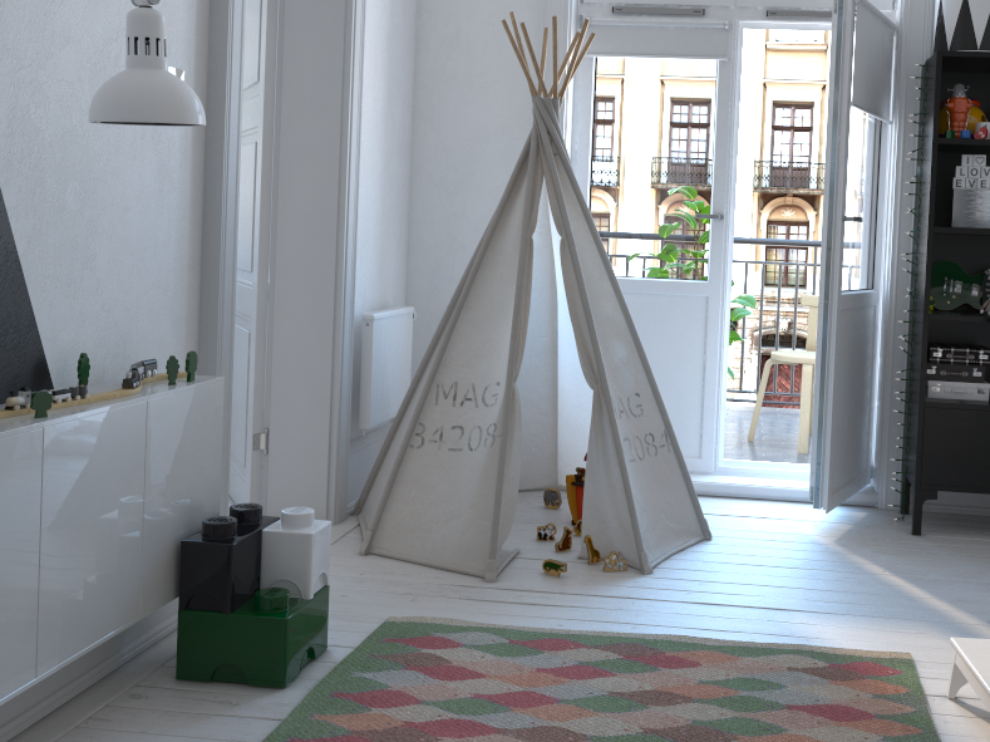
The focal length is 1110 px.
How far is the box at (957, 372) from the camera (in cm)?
402.0
